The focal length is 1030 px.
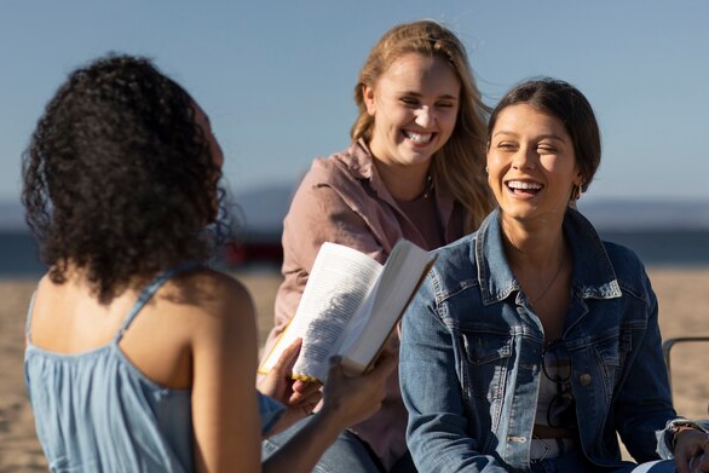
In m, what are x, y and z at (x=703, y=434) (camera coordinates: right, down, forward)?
(0.86, 0.49, 2.56)

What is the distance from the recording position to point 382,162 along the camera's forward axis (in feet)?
11.9

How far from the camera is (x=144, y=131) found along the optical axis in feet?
6.05

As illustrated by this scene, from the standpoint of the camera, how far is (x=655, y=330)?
114 inches

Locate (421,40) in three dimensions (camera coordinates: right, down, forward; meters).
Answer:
(0.23, -0.67, 3.56)

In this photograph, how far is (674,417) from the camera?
2.79 metres

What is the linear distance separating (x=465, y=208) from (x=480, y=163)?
17 centimetres

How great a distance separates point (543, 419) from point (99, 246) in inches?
55.2

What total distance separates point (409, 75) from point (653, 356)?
1279 mm

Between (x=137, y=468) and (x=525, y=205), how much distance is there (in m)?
1.38

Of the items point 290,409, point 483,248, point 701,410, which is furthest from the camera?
point 701,410

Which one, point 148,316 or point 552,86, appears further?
point 552,86

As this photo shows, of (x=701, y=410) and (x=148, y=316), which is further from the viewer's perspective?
(x=701, y=410)

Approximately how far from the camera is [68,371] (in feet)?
6.28

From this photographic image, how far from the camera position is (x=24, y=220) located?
209 centimetres

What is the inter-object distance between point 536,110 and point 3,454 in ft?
12.1

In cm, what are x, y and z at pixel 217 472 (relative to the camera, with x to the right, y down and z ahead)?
(-24, 42, 184)

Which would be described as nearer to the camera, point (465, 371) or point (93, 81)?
point (93, 81)

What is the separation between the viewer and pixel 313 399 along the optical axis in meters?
2.44

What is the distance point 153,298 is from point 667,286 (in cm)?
1846

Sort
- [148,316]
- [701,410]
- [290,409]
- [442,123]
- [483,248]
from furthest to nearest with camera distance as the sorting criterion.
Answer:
[701,410] → [442,123] → [483,248] → [290,409] → [148,316]

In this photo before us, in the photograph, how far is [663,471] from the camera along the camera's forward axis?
8.38 feet

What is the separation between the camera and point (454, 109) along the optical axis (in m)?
3.61
